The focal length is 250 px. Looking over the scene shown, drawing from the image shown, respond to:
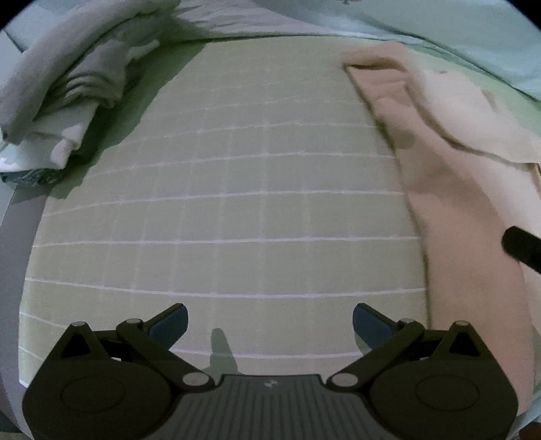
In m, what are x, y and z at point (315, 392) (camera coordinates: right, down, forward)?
(0.012, 0.038, 0.053)

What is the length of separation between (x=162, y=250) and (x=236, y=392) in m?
0.18

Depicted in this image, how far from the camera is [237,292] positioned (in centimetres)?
19.0

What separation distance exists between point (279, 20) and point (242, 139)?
1.110 feet

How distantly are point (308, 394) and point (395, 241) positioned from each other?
0.17 meters

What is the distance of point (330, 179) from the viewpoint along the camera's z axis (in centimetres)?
22.3

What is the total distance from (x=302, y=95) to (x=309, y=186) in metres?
0.14

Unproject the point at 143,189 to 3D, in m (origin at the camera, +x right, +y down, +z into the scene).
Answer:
(-0.129, -0.050, 0.242)

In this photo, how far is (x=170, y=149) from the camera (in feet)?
0.86

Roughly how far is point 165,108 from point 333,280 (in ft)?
1.01

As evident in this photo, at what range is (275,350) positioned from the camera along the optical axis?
17.0cm

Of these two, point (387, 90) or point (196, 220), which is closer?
point (196, 220)

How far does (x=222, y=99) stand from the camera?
11.46 inches

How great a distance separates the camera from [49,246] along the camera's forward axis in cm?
22.9

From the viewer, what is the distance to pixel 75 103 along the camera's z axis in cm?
22.0

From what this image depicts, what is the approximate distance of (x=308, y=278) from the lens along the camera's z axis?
7.44 inches

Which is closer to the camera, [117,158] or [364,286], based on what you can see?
[364,286]

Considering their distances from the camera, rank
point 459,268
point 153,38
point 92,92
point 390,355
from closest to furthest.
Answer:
point 390,355 → point 459,268 → point 92,92 → point 153,38

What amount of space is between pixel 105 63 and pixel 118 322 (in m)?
0.30

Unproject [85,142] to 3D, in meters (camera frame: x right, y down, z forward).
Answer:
(-0.246, -0.129, 0.260)

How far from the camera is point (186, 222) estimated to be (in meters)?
0.22

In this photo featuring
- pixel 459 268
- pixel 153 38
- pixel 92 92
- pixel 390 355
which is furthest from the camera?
pixel 153 38

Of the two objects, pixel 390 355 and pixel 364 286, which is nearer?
pixel 390 355
